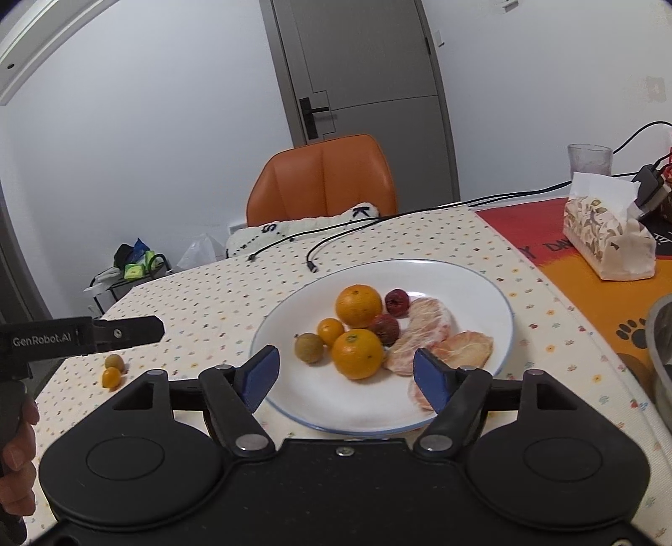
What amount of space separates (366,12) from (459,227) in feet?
5.259

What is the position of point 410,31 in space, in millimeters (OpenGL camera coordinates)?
(363, 1381, -1331)

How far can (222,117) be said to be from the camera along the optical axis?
1507mm

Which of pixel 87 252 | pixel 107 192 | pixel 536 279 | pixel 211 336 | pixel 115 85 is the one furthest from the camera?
pixel 87 252

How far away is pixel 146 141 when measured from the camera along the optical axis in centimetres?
150.7

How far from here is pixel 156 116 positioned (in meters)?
1.447

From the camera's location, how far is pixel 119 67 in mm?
1246

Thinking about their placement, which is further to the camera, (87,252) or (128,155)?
(87,252)

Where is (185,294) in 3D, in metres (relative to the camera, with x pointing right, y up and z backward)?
(-0.271, -0.027, -0.480)

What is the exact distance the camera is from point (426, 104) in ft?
5.027

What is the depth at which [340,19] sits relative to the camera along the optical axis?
4.225 ft

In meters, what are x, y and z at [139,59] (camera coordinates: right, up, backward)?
(-1.267, 1.340, -1.251)

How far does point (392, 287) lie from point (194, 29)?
6.385 ft

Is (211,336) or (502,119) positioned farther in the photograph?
(502,119)

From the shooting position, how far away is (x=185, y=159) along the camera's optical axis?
158.9 cm

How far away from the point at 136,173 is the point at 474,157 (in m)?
1.975

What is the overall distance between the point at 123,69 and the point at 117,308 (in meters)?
1.826

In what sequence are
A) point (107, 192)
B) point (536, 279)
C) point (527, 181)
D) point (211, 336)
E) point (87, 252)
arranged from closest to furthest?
point (536, 279)
point (211, 336)
point (527, 181)
point (107, 192)
point (87, 252)

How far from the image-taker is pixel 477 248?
15.52 inches

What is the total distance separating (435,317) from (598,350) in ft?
0.476

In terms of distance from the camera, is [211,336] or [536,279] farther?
[211,336]

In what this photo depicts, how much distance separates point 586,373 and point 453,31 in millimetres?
1582

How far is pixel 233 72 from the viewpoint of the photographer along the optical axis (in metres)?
1.391
